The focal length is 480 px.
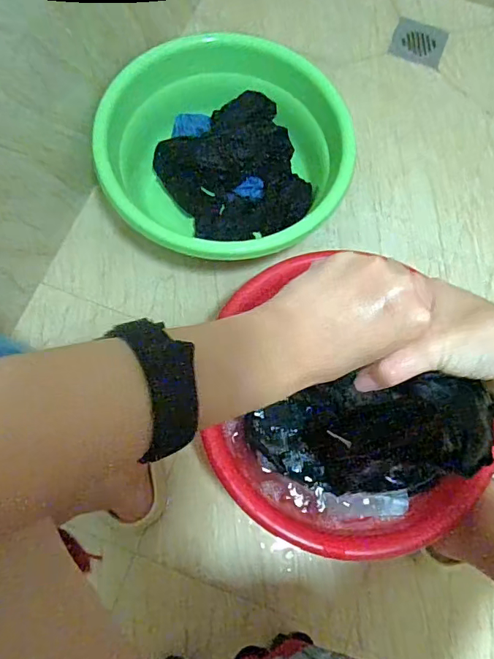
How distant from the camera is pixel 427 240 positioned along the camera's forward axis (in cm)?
77.1

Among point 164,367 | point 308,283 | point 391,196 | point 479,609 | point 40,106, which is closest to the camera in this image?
point 164,367

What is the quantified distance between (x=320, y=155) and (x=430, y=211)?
20.7 centimetres

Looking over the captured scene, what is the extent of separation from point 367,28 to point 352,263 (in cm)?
78.7

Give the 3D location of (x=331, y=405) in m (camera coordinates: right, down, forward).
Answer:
(0.106, 0.096, 0.599)

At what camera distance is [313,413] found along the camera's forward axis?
60.1 cm

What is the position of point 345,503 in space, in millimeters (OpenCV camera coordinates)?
(119, 210, 576)

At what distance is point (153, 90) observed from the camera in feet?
2.25

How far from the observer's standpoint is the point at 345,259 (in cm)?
28.3

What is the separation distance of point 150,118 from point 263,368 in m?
0.59

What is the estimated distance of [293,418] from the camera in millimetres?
601

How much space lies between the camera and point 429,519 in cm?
56.4

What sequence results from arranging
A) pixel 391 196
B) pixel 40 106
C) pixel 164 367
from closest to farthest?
pixel 164 367, pixel 40 106, pixel 391 196

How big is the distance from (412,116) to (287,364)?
29.51 inches

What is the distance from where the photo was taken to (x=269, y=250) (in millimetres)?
658

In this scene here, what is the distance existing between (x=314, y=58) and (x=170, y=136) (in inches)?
12.43

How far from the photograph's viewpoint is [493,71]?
0.87 meters

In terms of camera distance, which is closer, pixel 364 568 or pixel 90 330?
pixel 364 568

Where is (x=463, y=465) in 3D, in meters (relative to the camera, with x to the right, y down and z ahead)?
(0.253, 0.158, 0.557)

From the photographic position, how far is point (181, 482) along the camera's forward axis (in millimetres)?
656

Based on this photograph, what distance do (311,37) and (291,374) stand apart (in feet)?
2.63

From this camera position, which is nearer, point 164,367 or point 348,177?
point 164,367
